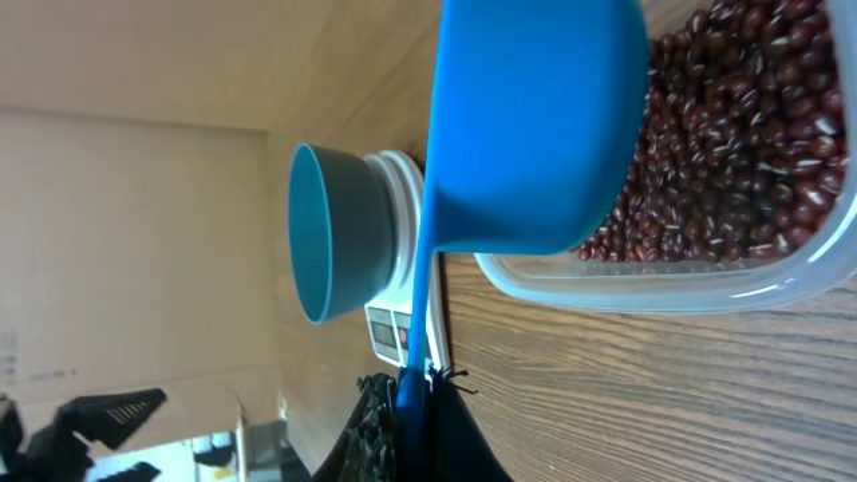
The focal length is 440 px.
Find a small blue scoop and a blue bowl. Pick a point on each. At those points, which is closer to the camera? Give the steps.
Small blue scoop: at (542, 59), depth ~ 9.8 cm
Blue bowl: at (340, 209), depth ~ 33.8 cm
Compare the depths: 9.8 < 33.8
Answer: small blue scoop
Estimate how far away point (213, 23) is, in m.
0.648
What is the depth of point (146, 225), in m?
1.029
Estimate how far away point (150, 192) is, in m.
1.035
